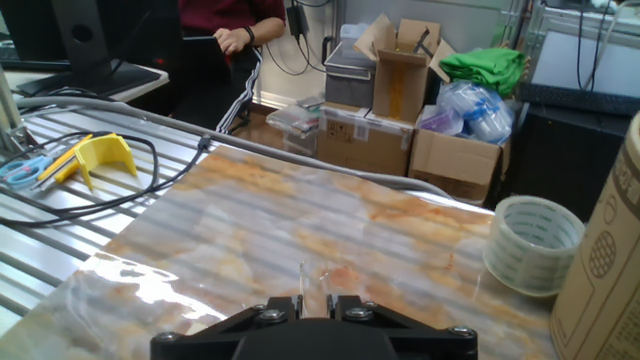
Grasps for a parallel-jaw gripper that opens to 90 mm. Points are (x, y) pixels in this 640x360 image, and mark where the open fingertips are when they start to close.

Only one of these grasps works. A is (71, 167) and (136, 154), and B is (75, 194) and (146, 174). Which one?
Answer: A

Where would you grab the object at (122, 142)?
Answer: [[70, 169], [138, 155]]

